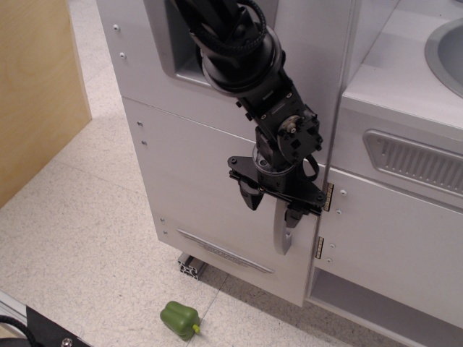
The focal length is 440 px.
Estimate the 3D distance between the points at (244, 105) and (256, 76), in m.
0.03
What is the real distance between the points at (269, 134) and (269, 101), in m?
0.03
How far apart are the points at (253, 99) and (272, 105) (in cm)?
1.5
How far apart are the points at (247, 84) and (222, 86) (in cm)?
1.6
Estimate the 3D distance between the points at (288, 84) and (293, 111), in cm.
2.7
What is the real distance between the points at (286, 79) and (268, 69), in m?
0.04
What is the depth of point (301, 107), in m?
0.32
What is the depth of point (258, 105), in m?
0.30
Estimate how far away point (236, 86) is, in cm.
26.1
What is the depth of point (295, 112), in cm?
31.4
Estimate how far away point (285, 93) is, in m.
0.29
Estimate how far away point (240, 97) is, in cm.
28.1
